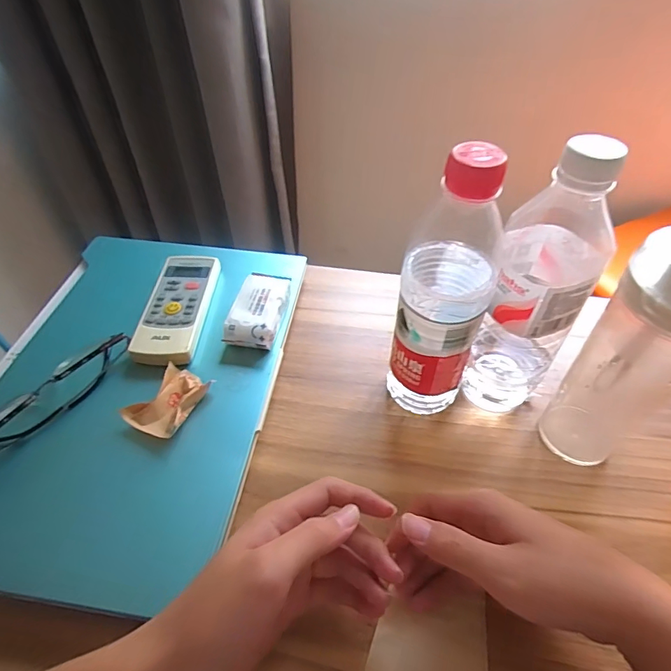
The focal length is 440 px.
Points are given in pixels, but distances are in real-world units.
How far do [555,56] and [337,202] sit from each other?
693 millimetres

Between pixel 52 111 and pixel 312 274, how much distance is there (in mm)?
954

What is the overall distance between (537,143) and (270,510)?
4.681 feet

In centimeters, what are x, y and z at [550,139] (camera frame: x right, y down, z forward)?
(63.8, -57.9, 129.9)

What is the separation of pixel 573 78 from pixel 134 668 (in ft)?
4.867

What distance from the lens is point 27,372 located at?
1.379 feet

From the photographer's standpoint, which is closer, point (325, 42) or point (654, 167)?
point (325, 42)

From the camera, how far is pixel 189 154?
1.194 m

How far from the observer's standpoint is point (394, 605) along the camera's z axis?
291 millimetres

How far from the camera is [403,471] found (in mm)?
351

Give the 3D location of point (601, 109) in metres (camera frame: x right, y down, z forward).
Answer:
(0.731, -0.622, 1.207)

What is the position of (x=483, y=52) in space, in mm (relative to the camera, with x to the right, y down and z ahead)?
(393, -751, 1165)

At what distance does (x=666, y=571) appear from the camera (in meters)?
0.303

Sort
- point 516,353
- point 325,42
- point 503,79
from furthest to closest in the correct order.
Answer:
point 503,79
point 325,42
point 516,353

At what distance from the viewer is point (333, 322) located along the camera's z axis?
46.8cm

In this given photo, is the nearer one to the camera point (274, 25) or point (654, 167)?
point (274, 25)

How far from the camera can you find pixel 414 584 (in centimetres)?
28.9

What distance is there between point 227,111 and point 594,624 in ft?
3.374

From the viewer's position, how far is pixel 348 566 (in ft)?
0.915

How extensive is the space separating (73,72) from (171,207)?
0.374 metres

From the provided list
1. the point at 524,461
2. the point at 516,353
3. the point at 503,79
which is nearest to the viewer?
the point at 524,461

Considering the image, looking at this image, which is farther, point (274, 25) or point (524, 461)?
point (274, 25)

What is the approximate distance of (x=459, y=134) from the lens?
1.316 m
